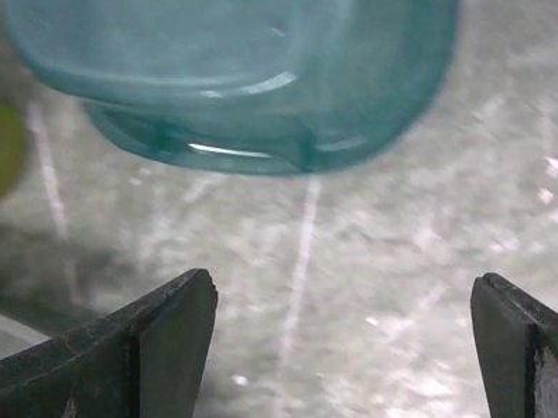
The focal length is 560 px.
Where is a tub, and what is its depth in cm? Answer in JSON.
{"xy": [242, 9], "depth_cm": 32.8}
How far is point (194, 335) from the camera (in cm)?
13.1
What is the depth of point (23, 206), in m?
0.391
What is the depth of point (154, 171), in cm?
35.6
